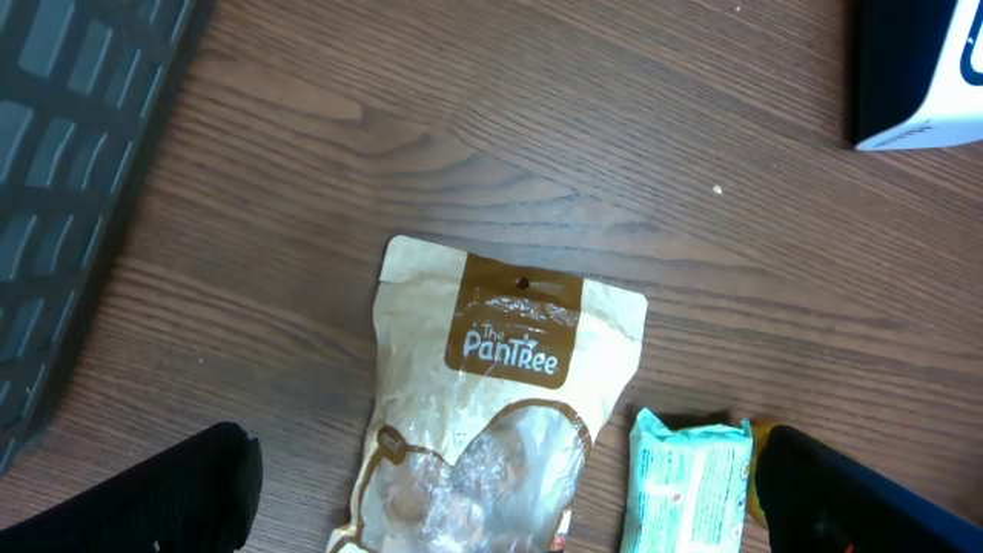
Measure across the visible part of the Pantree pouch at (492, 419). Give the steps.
True size ≈ 12.8 cm
Opposite edges: (376, 396), (594, 439)
Apparent size = √((594 - 376)² + (439 - 396)²) = 222 px
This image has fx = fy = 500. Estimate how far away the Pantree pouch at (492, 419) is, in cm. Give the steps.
Depth = focal length × true size / apparent size = 500 × 12.8 / 222 = 28.8 cm
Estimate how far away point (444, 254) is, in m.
0.281
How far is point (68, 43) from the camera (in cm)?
16.6
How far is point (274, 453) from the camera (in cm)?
28.7
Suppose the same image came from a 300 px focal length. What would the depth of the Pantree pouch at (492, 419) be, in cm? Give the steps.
Depth = focal length × true size / apparent size = 300 × 12.8 / 222 = 17.3 cm
